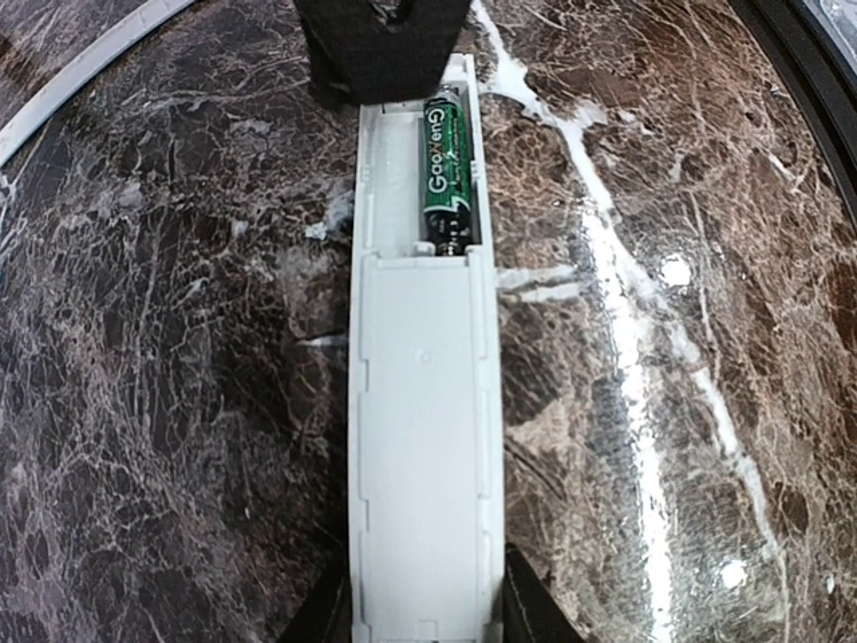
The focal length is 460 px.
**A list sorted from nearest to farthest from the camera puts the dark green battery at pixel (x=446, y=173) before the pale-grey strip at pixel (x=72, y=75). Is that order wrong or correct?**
correct

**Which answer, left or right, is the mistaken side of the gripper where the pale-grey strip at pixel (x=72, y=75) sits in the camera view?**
right

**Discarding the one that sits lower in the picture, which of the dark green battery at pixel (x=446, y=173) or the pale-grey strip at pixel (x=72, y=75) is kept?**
the pale-grey strip

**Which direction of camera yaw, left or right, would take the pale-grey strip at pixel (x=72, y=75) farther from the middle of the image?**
right

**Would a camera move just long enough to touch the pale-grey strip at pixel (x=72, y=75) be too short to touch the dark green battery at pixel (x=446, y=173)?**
no

